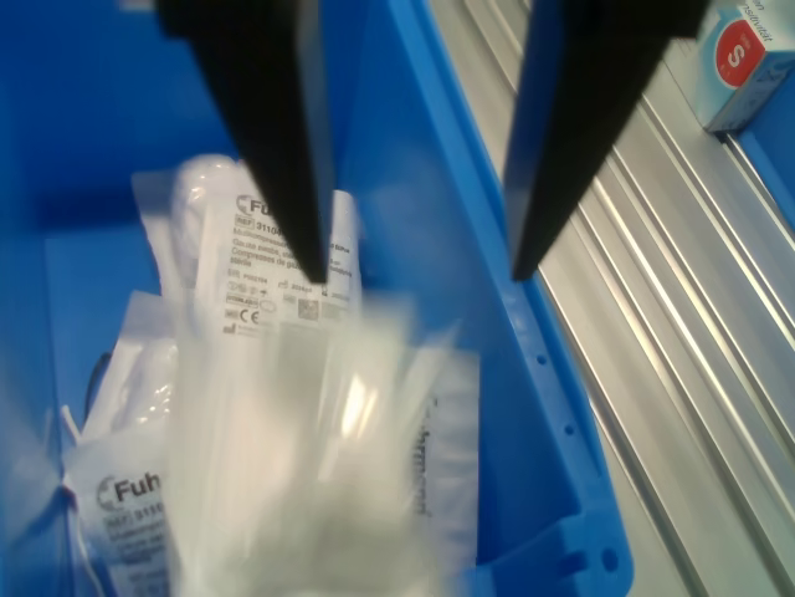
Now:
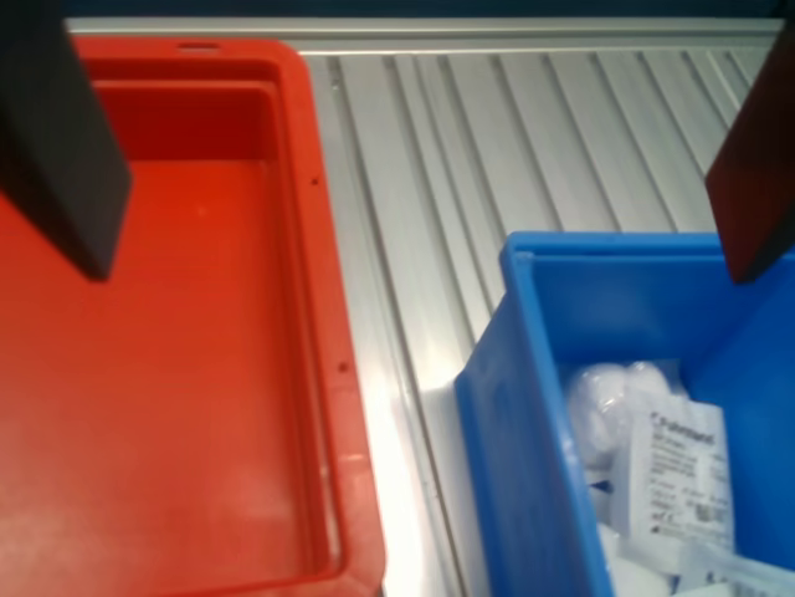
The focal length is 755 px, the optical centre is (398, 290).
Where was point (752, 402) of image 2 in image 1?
[372, 175]
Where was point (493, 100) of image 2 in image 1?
out of view
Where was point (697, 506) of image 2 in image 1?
[300, 302]
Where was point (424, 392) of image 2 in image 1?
out of view
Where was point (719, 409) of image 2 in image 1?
[349, 195]
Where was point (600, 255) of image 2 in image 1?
out of view
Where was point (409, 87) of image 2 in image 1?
out of view
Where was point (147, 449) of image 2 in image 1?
out of view
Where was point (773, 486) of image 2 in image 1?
[393, 268]
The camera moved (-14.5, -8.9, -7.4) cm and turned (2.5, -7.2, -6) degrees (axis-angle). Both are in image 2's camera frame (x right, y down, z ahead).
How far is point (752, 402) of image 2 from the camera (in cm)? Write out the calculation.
In image 1: (372, 175)
Lens distortion: small
Without the rotation = (372, 175) rotated by (-2.5, 7.2, 6) degrees = (477, 211)
Disparity in x = 477 - 752 = -275 px
Pixels from centre = 477 - 398 = 79 px
Depth = (focal length * move right - pixels from centre * move ahead) / disparity = (755 * (-14.5) - 79 * (-7.4)) / (-275) = (-10947.5 - (-584.6)) / (-275) = -10362.9 / (-275) = 37.7 cm
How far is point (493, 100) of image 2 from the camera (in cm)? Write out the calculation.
In image 1: out of view, so can't triangulate
Estimated depth: about 54.0 cm
